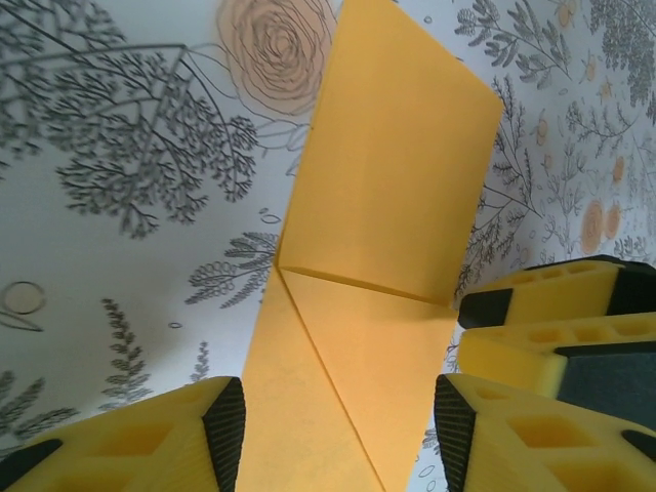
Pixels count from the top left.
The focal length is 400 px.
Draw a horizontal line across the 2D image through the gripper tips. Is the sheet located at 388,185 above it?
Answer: Yes.
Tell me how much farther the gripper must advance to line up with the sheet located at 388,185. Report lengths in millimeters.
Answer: 71 millimetres along the approach axis.
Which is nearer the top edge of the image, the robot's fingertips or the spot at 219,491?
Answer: The robot's fingertips are closer to the top edge than the spot at 219,491.
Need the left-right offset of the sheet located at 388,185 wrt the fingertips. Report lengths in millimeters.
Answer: That's 19 millimetres right.
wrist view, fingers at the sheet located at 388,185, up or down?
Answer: Up.
